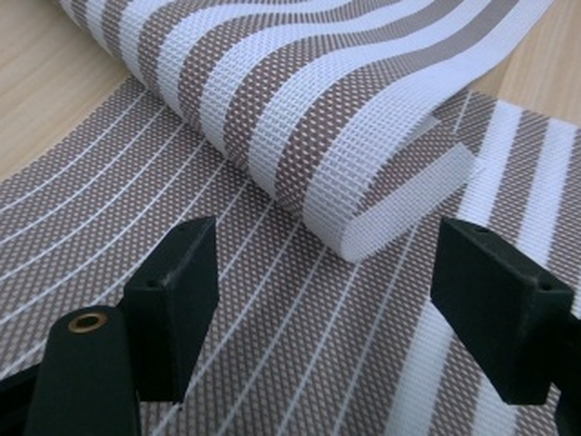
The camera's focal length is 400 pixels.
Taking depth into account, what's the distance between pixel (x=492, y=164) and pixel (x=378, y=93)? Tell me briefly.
About 7.2 centimetres, straight-line.

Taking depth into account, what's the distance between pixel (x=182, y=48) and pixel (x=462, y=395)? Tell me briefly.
About 14.3 centimetres, straight-line.

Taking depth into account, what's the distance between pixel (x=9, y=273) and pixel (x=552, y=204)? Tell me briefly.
About 19.8 centimetres, straight-line.

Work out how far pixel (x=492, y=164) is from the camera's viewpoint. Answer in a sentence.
It's roughly 15.7 centimetres from the lens.

